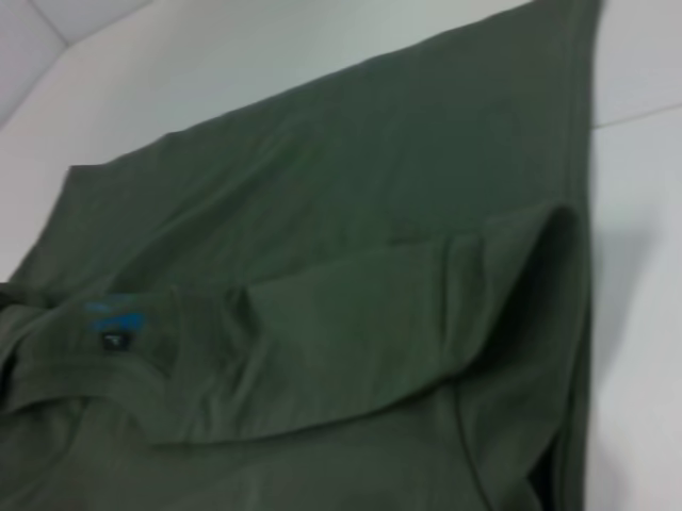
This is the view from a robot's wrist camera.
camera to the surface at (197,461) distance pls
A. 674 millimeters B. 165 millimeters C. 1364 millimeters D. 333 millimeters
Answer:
D
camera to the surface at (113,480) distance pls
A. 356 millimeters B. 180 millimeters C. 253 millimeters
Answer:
A
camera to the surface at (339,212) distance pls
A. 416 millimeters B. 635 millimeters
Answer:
A
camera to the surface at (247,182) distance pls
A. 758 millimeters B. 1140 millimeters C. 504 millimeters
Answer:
C
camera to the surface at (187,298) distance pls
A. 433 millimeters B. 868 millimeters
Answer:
A
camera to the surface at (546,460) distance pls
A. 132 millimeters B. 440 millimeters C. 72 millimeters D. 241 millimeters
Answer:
D
